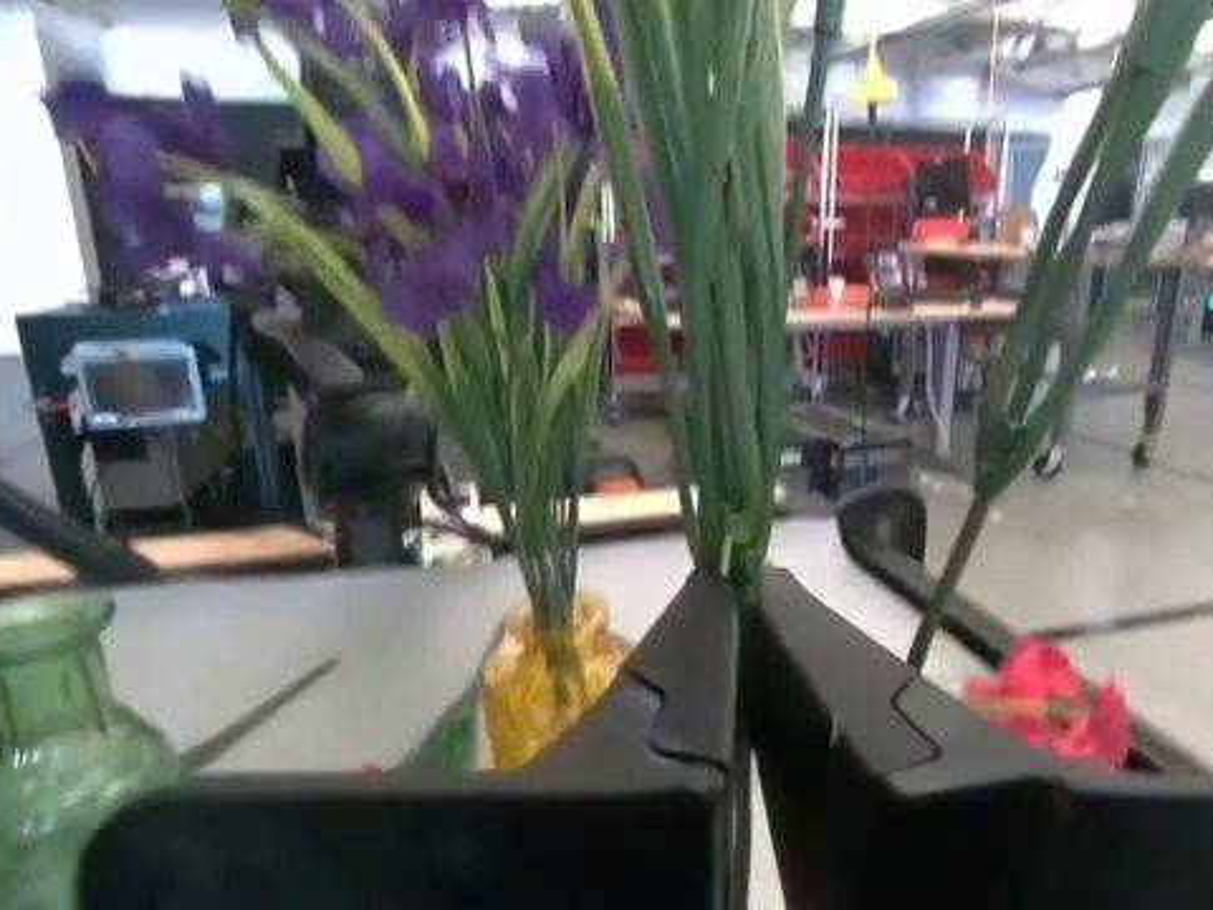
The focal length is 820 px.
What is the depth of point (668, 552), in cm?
65.7
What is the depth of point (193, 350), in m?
2.233
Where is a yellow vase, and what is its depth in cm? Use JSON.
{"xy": [526, 716], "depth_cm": 34.4}
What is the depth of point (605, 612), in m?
0.369
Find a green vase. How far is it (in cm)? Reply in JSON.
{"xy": [72, 754], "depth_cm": 28.6}
